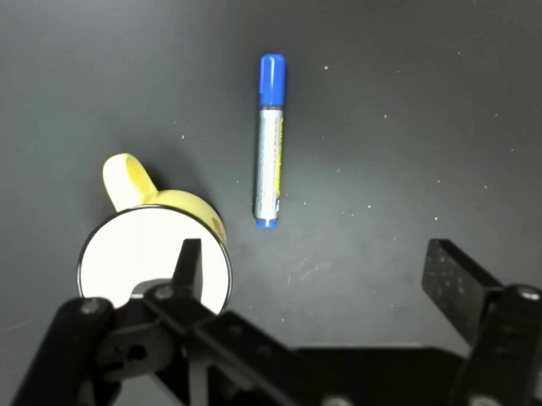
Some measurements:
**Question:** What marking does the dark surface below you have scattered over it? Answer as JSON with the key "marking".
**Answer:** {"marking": "small white specks"}

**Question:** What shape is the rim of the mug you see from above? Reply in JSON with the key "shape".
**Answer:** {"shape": "circle"}

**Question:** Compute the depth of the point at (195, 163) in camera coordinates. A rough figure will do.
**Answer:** 323 mm

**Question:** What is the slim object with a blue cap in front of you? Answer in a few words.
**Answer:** A marker pen

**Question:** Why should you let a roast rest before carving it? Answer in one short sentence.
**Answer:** Resting helps the meat keep its juices when it is cut.

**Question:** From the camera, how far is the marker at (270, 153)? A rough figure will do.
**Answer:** 311 mm

